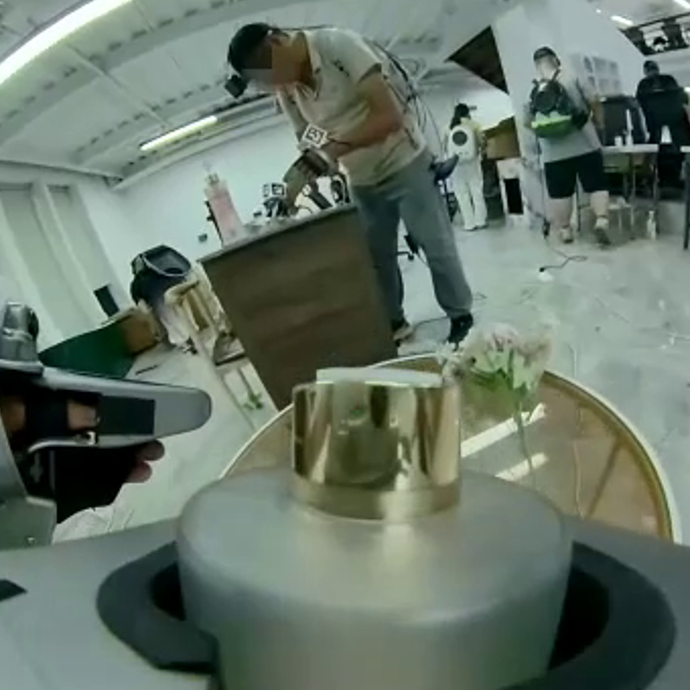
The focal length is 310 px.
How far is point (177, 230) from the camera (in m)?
4.554
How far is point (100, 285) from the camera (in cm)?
341.2
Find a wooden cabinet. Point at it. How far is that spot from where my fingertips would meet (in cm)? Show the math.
Where the fingertips would meet: pixel (357, 497), depth ~ 10.7 cm
Wooden cabinet: pixel (313, 299), depth ~ 90.9 cm
Forward = object depth - fingertip depth = 90.9 - 10.7 = 80.2 cm
Right of the fingertips ~ -18.2 cm
Down from the fingertips ~ -21.7 cm
Distance = sqrt(forward**2 + right**2 + down**2) = sqrt(80.2**2 + (-18.2)**2 + (-21.7)**2) = 85.1 cm
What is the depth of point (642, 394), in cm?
85.6
